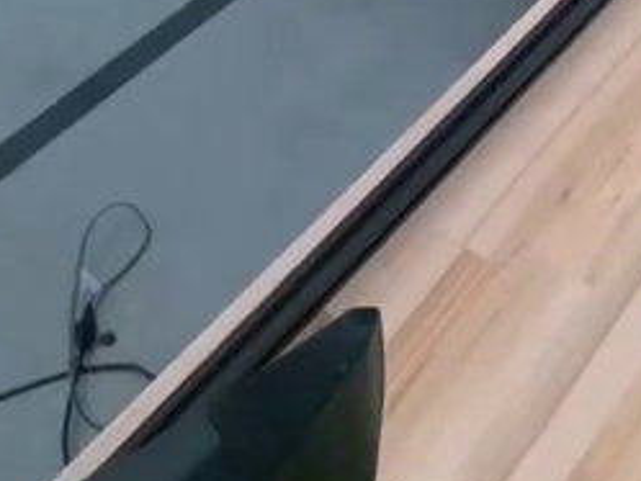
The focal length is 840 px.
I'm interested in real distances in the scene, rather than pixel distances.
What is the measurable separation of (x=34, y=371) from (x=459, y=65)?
0.95 m

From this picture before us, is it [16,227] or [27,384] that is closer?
[27,384]

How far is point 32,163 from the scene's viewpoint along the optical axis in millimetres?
1661

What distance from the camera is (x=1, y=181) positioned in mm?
1647

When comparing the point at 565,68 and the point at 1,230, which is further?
the point at 1,230

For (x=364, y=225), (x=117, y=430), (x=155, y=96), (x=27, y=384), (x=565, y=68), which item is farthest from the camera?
(x=155, y=96)

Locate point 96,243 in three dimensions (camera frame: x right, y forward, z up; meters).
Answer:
(-0.377, 1.542, -0.002)

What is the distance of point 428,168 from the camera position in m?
0.49

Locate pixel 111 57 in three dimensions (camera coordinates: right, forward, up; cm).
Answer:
(-41.3, 178.9, 37.5)

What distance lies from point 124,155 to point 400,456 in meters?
1.32

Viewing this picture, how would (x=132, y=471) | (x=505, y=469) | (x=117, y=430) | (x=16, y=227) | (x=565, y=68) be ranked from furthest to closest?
(x=16, y=227), (x=565, y=68), (x=117, y=430), (x=505, y=469), (x=132, y=471)

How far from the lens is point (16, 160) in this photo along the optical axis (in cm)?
167.1

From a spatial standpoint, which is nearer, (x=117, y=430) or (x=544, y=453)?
(x=544, y=453)

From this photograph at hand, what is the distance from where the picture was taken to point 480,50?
5.589 feet

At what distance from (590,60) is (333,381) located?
500 mm

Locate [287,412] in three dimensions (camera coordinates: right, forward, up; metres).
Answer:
(-0.003, 0.077, -0.015)

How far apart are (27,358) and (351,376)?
1.44m

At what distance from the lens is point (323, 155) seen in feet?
5.20

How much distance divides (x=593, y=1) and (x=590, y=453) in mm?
316

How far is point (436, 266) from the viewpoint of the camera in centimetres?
46.5

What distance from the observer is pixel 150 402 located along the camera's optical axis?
0.44 m

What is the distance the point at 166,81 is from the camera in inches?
68.35

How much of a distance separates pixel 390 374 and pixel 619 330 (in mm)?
124
